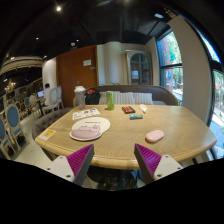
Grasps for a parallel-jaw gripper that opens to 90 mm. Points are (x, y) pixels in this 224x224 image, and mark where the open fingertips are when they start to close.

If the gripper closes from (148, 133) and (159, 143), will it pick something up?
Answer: Yes

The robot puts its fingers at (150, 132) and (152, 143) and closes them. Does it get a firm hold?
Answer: Yes

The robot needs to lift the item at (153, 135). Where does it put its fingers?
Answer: [[145, 133], [158, 143]]

